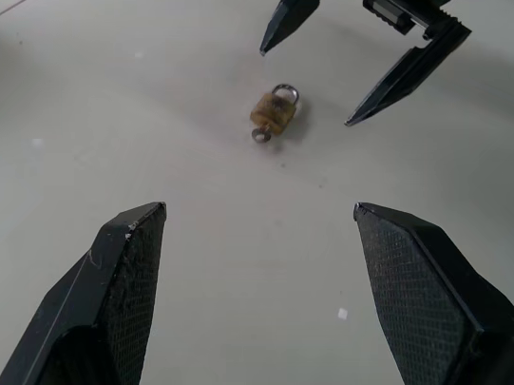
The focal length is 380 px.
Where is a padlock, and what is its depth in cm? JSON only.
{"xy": [276, 111], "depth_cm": 23.7}
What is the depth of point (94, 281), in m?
0.06
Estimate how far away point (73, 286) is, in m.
0.07
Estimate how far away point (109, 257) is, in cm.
6.9
